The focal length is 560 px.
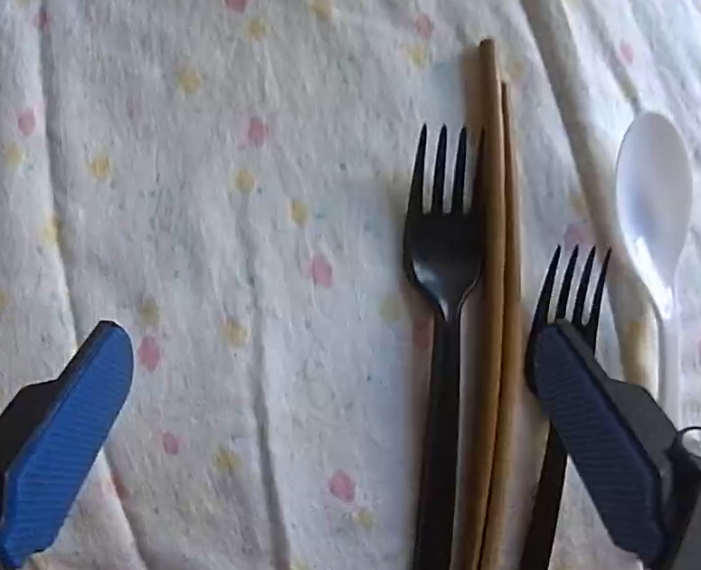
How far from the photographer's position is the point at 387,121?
17.7 cm

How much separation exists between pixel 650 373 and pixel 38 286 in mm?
219

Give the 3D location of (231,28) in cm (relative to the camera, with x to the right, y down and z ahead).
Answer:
(-4.1, -8.7, 17.4)

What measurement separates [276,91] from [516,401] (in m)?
0.13

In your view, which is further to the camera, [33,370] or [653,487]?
[33,370]

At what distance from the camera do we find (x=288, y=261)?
0.575ft

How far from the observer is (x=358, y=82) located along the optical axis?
6.96 inches

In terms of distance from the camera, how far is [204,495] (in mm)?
173

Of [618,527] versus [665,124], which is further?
[665,124]

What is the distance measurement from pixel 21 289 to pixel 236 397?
8.2cm

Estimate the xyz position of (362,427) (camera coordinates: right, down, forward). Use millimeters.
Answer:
(4, 47, 177)

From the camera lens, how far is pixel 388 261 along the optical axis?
7.00 inches

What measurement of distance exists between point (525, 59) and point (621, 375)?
120 mm

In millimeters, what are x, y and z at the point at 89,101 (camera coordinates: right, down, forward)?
(-91, -61, 170)

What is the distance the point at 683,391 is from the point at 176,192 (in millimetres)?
199

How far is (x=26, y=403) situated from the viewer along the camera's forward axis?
0.09 metres

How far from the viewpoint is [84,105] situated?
17.0cm

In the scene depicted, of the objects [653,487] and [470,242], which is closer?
[653,487]

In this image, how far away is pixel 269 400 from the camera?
174 millimetres

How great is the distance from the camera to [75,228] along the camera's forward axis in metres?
0.17

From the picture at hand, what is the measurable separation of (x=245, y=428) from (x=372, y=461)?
0.04 metres
